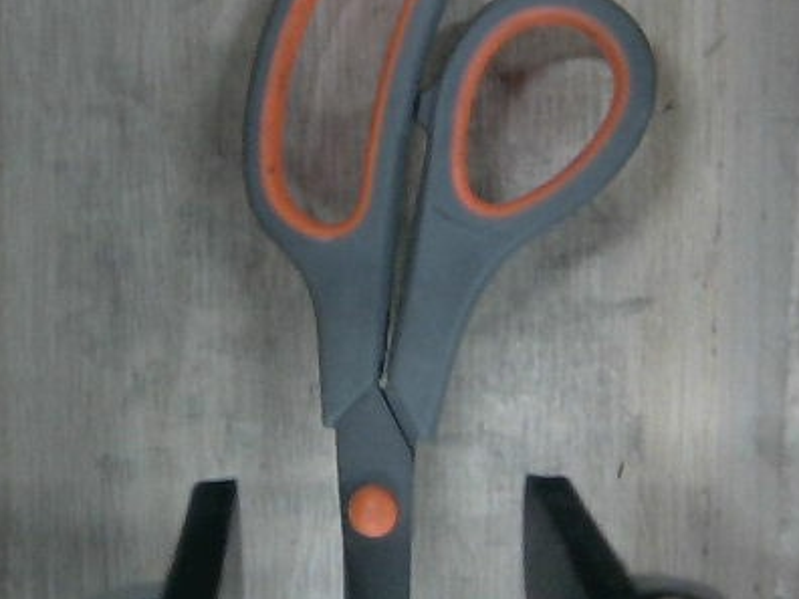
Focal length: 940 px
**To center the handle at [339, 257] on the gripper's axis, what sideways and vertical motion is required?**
6 mm to the left; 40 mm up.

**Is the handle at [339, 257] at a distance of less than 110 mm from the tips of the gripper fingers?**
Yes.

